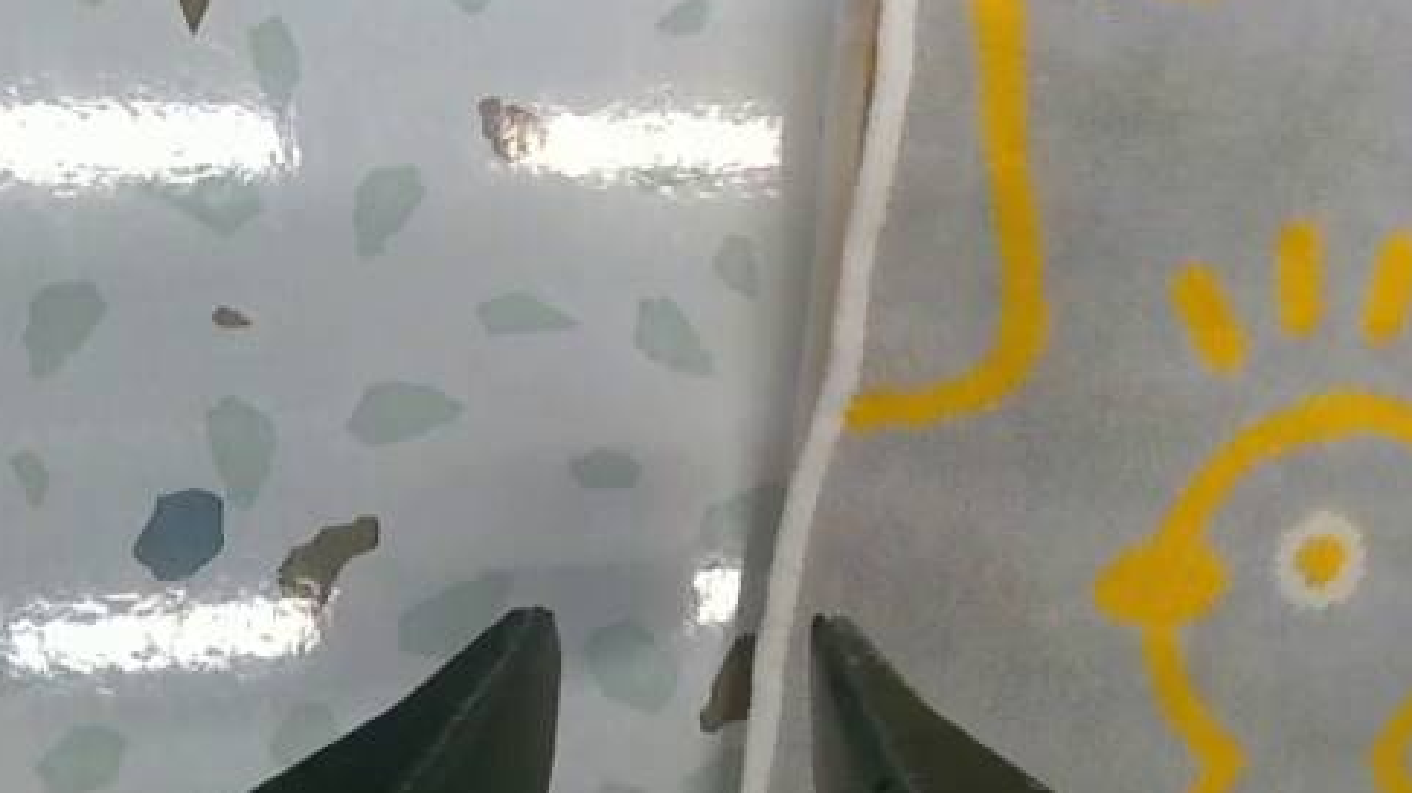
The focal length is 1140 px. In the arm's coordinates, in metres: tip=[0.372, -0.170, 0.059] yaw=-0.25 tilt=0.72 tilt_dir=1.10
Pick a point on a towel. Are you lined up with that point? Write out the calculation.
Towel: pixel (1224, 472)
Where the gripper would land if it went straight down: (639, 555)
Offset right in the image ~ 0.108 m
Offset up in the image ~ 0.012 m
Image right, in the arm's axes = (cos(yaw), sin(yaw)) = (cos(-0.25), sin(-0.25)) = (0.969, -0.247)
Image up, in the arm's axes = (-sin(yaw), cos(yaw)) = (0.247, 0.969)
Move = offset right * image right + offset up * image up = 0.108 * (0.969, -0.247) + 0.012 * (0.247, 0.969) = (0.108, -0.015) m
Target = tip + move = (0.372, -0.170) + (0.108, -0.015) = (0.480, -0.185) m
Distance to move = sqrt(0.108**2 + (-0.015)**2) = 0.109 m
Lined up (within 0.02 m)? 0.109 >= 0.02, so no
